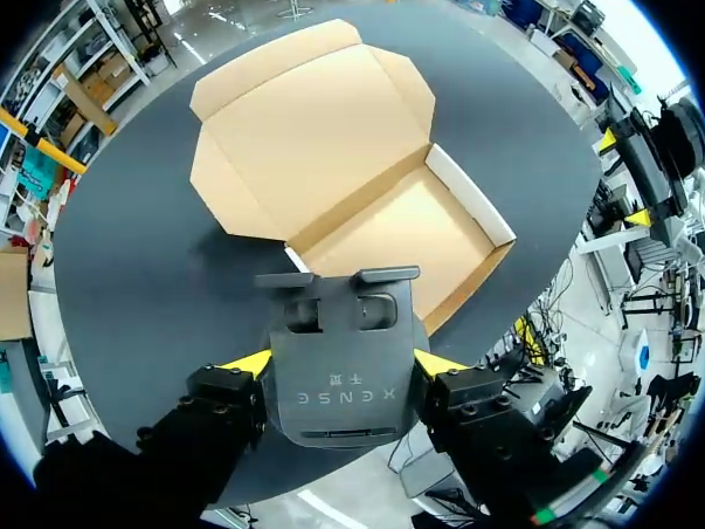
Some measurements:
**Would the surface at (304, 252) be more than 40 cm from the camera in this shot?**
no

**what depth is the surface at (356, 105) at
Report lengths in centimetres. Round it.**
It's about 20 cm away.

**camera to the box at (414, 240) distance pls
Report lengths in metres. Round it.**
I'd say 0.26 m.

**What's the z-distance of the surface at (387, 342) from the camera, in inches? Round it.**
It's 4 in away.

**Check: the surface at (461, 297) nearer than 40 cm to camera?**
yes

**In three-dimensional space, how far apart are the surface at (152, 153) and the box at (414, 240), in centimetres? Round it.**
I get 41 cm.

